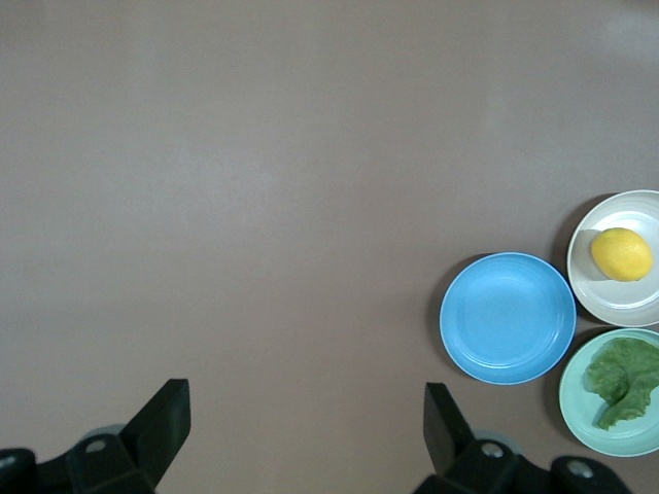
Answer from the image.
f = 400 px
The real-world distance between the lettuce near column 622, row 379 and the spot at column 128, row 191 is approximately 78.9 cm.
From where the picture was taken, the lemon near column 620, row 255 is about 52.0 cm away.
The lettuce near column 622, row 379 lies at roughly 58.3 cm from the camera.
